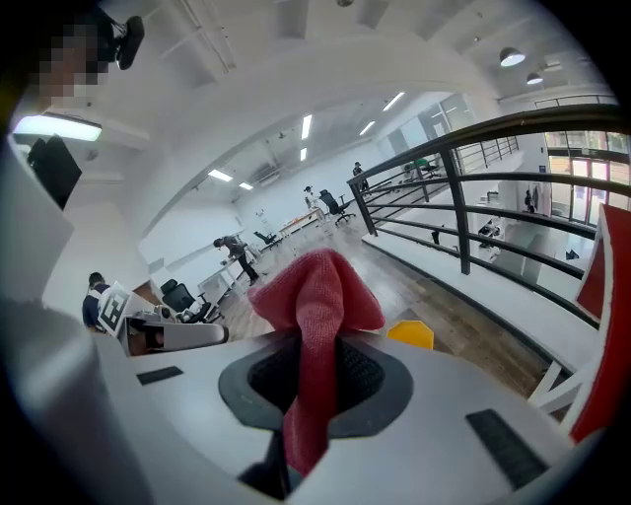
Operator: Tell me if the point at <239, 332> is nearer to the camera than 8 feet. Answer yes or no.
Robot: Yes
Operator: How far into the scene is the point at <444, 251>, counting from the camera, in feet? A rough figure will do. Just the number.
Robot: 3
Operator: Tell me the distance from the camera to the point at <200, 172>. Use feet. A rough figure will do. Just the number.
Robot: 5
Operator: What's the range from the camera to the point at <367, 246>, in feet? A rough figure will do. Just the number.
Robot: 7
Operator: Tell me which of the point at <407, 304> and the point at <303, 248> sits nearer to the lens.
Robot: point at <407, 304>
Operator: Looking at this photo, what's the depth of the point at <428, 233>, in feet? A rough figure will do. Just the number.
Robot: 5
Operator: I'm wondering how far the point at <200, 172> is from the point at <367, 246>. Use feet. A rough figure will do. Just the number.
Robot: 9
